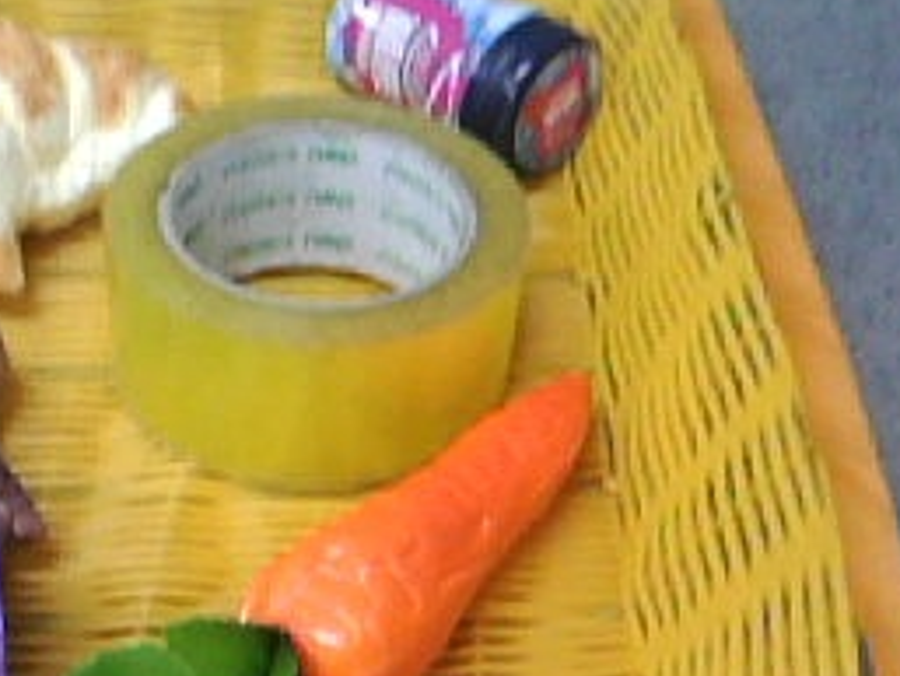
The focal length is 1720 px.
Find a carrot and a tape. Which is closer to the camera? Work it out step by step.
Carrot: pixel (369, 600), depth ≈ 35.5 cm
Tape: pixel (292, 383), depth ≈ 41.1 cm
Depths: 35.5 < 41.1
Closer to the camera: carrot
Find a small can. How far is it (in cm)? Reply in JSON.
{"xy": [425, 40], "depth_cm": 52.2}
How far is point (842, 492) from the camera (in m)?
0.355
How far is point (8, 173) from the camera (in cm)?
48.2
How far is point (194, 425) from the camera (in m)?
0.434
